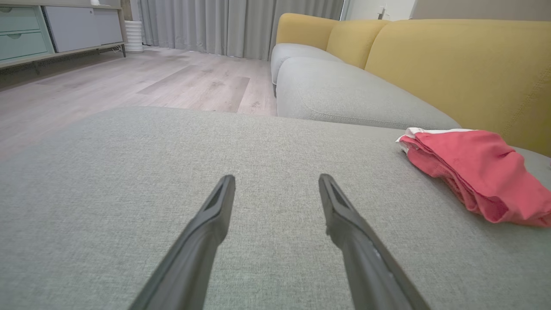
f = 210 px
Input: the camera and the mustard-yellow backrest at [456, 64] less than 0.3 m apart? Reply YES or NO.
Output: NO
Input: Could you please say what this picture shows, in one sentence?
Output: It shows a robot gripper's view across a grey seat cushion, with a folded red cloth on the right and a living space beyond.
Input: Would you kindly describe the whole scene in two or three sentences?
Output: Two dark gripper fingers reach over a grey fabric seat, and a crumpled red and white cloth lies on the right. A sofa with yellow backrests and grey cushions stretches away along the right side. Beyond it are a pale wood-look floor, a low cabinet on the left and grey curtains at the back.
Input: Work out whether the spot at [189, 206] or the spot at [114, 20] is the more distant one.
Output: The spot at [114, 20]
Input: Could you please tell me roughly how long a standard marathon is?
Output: A standard marathon is about 42.2 kilometres long.
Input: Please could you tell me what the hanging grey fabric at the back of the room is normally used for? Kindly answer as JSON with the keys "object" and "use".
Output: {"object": "curtains", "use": "covering a window to block light and give privacy"}
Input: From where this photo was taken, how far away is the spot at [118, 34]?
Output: 2.18 m
